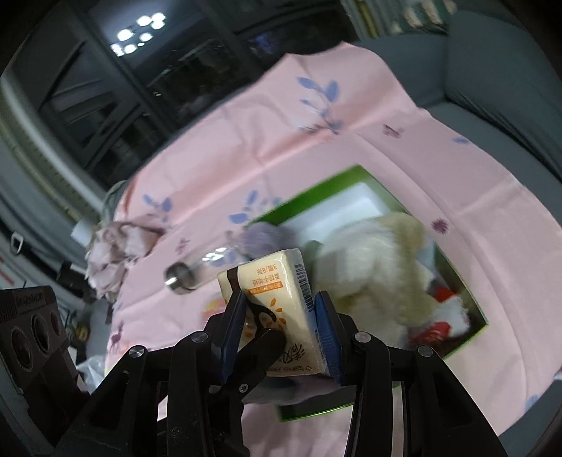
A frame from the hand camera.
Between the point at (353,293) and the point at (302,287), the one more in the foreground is the point at (302,287).
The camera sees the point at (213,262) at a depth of 43.1 centimeters.
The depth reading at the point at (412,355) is 6.6 centimeters.
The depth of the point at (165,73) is 78.4 centimeters.
